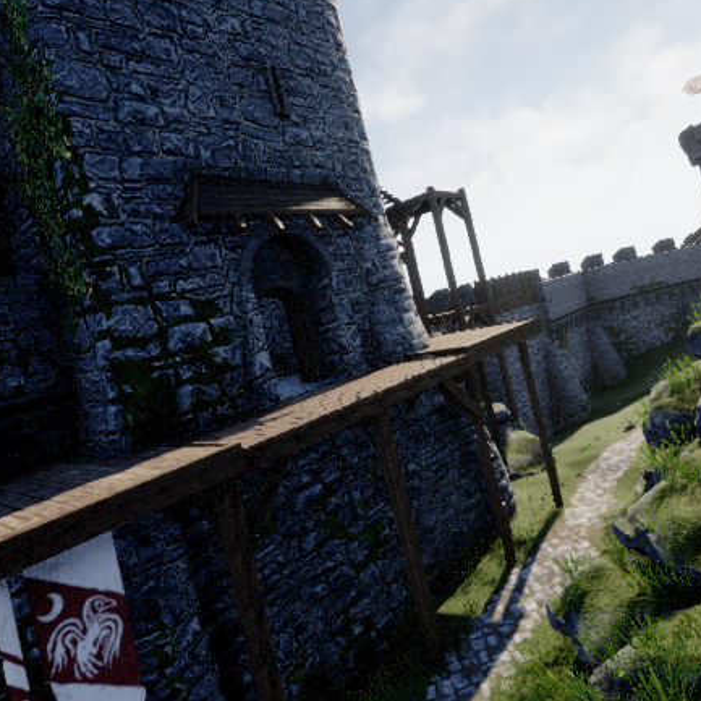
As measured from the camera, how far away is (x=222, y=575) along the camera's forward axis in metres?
10.4

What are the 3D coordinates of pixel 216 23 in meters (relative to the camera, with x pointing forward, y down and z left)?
(12.65, -8.46, 3.47)

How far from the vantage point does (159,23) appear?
11.5 metres

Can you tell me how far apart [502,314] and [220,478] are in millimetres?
24462

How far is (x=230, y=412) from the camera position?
11783 millimetres

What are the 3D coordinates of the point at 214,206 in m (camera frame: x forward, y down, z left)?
(11.30, -3.24, 3.02)

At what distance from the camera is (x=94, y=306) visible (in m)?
10.2

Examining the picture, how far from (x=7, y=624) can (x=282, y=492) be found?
6225 millimetres

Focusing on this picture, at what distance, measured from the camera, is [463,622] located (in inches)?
500

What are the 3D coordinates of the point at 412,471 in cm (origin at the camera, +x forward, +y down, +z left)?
(1503, 336, -175)

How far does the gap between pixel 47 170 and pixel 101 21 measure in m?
3.42

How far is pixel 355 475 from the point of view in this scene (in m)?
13.6

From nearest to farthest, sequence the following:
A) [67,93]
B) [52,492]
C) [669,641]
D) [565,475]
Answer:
1. [669,641]
2. [52,492]
3. [67,93]
4. [565,475]

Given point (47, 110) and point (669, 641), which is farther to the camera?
point (47, 110)

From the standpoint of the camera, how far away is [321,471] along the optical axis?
42.0ft

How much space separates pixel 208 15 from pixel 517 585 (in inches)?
643

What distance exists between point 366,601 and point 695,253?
131 feet

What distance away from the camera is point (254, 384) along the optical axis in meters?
12.3

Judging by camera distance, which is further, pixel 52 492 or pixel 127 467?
pixel 127 467

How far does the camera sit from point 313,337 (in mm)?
14946

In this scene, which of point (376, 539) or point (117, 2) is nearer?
point (117, 2)

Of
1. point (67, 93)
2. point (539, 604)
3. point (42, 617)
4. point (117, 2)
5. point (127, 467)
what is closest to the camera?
point (42, 617)

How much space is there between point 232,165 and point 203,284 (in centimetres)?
325
